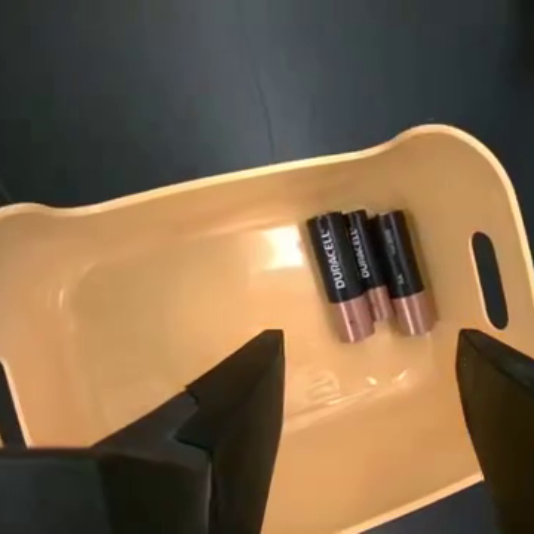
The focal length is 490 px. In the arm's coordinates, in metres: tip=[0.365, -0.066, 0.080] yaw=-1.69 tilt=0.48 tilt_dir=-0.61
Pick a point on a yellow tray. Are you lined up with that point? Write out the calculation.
Yellow tray: at (64, 297)
Spot straight below the gripper: (295, 330)
Error right in the image: about -0.081 m
Error up in the image: about 0.012 m
Image right, in the arm's axes = (cos(yaw), sin(yaw)) = (cos(-1.69), sin(-1.69)) = (-0.119, -0.993)
Image up, in the arm's axes = (-sin(yaw), cos(yaw)) = (0.993, -0.119)
Move = error right * image right + error up * image up = -0.081 * (-0.119, -0.993) + 0.012 * (0.993, -0.119) = (0.022, 0.079) m
New position = tip + move = (0.365, -0.066) + (0.022, 0.079) = (0.387, 0.013) m
Distance to move = sqrt(0.022^2 + 0.079^2) = 0.082 m
Lined up (within 0.02 m)? 0.082 >= 0.02, so no
